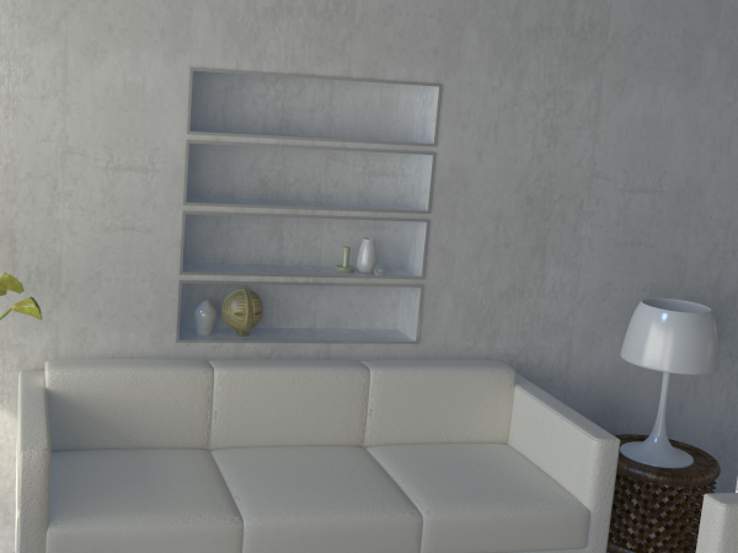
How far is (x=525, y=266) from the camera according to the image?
429 cm

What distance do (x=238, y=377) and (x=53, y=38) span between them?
4.31ft

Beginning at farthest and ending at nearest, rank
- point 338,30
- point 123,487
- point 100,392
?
point 338,30, point 100,392, point 123,487

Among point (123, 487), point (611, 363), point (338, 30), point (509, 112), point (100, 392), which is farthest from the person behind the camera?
point (611, 363)

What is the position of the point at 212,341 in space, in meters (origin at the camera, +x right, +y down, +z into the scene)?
(-0.57, 0.24, 3.96)

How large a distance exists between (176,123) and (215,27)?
0.36m

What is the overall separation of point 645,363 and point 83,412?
6.58 ft

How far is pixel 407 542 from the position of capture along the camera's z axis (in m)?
3.41

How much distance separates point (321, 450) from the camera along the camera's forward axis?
151 inches

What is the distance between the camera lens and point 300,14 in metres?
3.82

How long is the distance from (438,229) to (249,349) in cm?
84

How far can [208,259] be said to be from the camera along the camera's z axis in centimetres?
411

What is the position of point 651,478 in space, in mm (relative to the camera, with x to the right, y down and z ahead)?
(1007, 725, 4024)

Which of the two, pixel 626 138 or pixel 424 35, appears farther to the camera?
pixel 626 138

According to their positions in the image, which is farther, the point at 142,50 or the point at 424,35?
the point at 424,35

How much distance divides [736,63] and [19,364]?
117 inches

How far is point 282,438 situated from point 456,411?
0.66 meters

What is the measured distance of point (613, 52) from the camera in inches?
166

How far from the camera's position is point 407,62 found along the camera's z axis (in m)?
3.97

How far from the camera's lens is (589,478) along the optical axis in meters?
3.60

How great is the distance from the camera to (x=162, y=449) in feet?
12.2

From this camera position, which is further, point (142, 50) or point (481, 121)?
point (481, 121)

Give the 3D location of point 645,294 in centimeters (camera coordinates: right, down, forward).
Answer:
(110, 7, 448)
